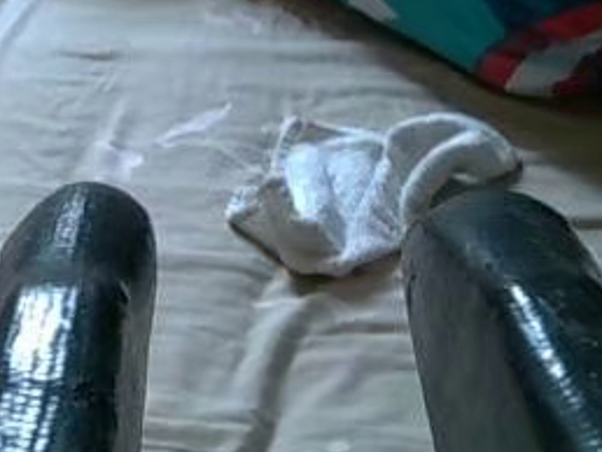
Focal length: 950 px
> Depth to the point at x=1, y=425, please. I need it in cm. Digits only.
6.1
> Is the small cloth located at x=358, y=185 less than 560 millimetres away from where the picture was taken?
Nope
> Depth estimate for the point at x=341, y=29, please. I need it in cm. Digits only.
89.8
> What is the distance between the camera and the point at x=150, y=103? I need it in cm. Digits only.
81.9
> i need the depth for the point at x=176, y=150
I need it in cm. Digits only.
76.5
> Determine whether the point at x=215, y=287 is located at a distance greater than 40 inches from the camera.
Nope
